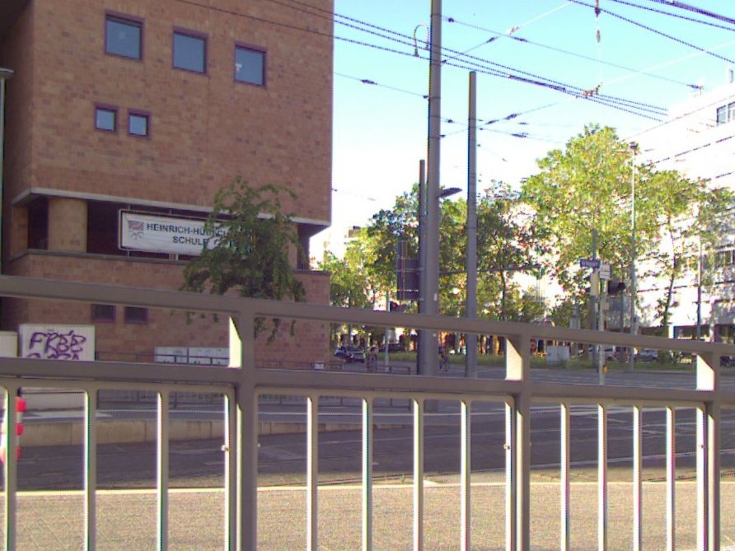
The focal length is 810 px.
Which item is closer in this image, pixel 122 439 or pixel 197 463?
pixel 197 463

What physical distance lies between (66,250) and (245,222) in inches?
277

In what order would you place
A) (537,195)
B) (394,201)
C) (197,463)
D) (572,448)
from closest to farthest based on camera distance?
(197,463), (572,448), (537,195), (394,201)

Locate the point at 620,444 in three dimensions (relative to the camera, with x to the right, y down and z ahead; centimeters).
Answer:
(343, 221, 1092)

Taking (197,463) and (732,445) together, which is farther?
(732,445)

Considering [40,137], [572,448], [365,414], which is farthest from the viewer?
[40,137]

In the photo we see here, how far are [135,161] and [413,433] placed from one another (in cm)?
2154

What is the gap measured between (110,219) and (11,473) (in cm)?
2900

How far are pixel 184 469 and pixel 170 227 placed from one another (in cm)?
2364

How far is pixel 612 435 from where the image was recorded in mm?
11991

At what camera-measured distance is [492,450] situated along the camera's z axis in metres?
10.2

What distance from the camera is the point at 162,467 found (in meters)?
8.41

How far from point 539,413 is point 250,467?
8.43 meters

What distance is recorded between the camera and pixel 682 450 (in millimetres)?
10238

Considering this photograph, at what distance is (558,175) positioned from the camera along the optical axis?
2828 inches

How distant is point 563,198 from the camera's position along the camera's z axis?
228 ft

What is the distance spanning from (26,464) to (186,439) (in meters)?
2.90

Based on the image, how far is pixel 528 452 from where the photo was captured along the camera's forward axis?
10.1 meters

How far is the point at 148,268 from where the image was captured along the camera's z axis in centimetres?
3027

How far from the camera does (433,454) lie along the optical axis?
32.1ft

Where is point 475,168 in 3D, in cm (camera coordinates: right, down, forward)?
(409, -385, 3106)

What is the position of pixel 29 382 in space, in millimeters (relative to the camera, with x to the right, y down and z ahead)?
(-5498, 1674, 13062)

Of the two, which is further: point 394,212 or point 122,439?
point 394,212
